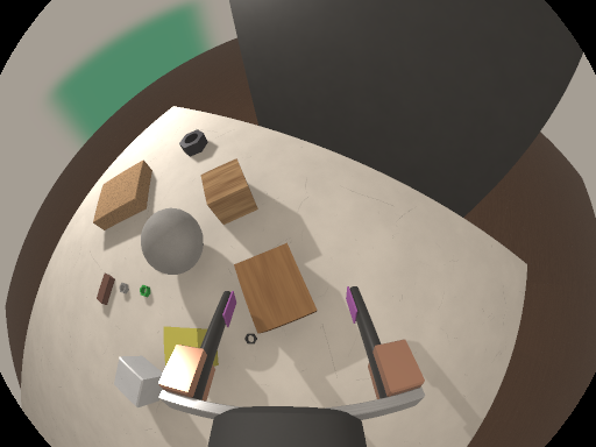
### In this picture, how far from the camera is the block located at column 274, row 289? Measure in millimeters.
Roughly 160 millimetres from the viewpoint.

### How much larger is the depth of pixel column 245, row 118 than that of the cube located at column 228, row 192? Measure in millimeters.
Around 1426 millimetres, I think.

### How much farther away does the box located at column 123, row 196 sit than the ball located at column 171, row 241? Measure in millimeters.
Something like 72 millimetres.

